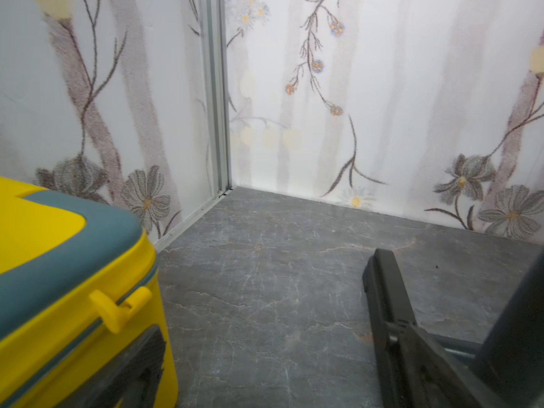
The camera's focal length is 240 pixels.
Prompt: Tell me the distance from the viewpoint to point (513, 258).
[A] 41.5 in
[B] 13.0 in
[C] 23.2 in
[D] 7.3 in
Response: [B]

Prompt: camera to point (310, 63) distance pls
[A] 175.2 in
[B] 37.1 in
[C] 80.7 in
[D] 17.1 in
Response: [D]

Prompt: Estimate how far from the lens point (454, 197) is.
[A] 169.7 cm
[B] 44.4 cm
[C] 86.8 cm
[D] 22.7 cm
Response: [B]

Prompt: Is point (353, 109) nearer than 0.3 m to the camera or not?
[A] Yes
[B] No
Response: [B]

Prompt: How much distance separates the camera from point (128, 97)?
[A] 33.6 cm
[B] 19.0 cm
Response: [A]

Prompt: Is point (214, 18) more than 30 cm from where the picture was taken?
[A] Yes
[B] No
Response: [A]

